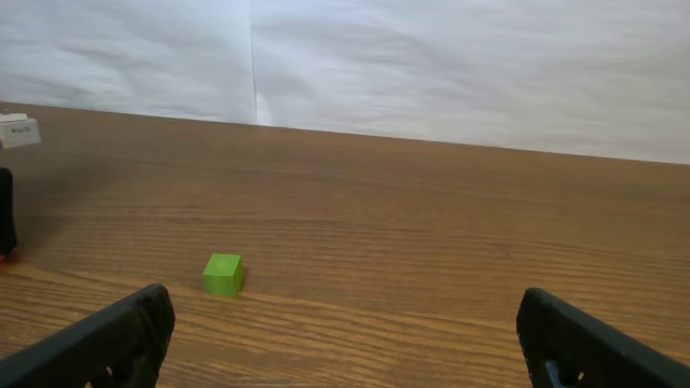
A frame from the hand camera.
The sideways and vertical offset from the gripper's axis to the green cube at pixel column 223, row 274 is 11 centimetres to the left and 13 centimetres down.
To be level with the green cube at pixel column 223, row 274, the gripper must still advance 16 centimetres.
